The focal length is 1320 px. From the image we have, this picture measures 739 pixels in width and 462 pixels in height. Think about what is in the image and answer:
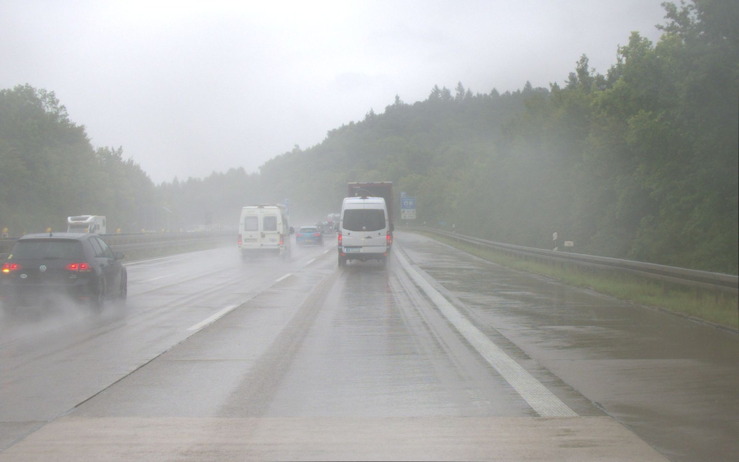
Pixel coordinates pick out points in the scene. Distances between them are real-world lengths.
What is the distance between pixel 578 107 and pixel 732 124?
77.3 feet

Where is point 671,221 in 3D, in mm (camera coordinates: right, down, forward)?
(10961, -177, 47529)

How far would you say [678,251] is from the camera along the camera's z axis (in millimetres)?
41554

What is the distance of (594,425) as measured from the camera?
10055mm

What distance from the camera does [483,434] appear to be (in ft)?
31.0

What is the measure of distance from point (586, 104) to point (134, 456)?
2242 inches

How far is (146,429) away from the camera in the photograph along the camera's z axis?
9.41 m

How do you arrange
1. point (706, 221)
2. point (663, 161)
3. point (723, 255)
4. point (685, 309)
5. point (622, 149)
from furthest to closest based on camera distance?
point (622, 149) → point (663, 161) → point (706, 221) → point (723, 255) → point (685, 309)

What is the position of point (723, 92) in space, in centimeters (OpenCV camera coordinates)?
(947, -351, 3502)

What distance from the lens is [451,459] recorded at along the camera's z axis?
27.8 feet

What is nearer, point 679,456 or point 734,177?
point 679,456

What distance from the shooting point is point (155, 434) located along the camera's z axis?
9.40m

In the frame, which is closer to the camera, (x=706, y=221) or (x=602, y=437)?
(x=602, y=437)

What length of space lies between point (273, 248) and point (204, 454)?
47.6 metres

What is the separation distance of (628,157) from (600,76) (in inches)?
1023

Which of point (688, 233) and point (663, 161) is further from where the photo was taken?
point (663, 161)

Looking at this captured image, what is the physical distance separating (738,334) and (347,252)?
29.7 metres

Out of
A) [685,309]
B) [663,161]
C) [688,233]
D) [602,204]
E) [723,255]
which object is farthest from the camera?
[602,204]

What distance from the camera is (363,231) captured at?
48.2m

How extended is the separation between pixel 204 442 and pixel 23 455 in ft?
3.95

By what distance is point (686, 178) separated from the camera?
42.6 metres

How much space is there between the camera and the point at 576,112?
6426 cm

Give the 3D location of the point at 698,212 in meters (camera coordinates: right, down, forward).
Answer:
(10.47, -0.44, 41.67)
